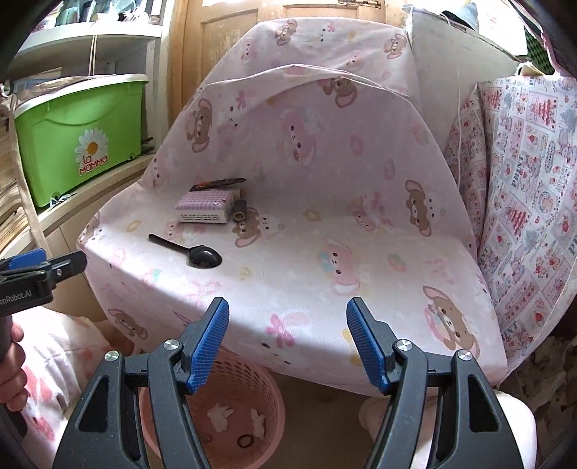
in the picture how much farther away the point @ column 220, row 183 is than the purple checked box @ column 203, row 208
I need it in m. A rough figure will do. Answer in JSON.
Answer: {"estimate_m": 0.05}
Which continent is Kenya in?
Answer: Kenya is in Africa.
What's the camera's distance to the black plastic spoon @ column 187, row 251 in m? A rough figure will do. Answer in JSON.
Answer: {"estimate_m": 0.23}
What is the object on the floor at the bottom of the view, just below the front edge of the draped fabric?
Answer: A pink plastic basket
Figure out the depth difference between the point @ column 240, row 212 and the closer pink bear-print chair seat @ column 324, row 259
I need it in m. A rough figure will do. Answer in JSON.
Answer: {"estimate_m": 0.06}
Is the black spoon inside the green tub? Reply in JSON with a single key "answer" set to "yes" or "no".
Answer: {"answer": "no"}
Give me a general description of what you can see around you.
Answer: A chair or similar seat draped in pale pink fabric with a bear print stands in front of me, with a few small items lying on it. A green tub sits on a shelf to the left, and a pink basket is on the floor below. My black and blue gripper fingers reach in from the bottom, and more patterned fabric hangs on the right.
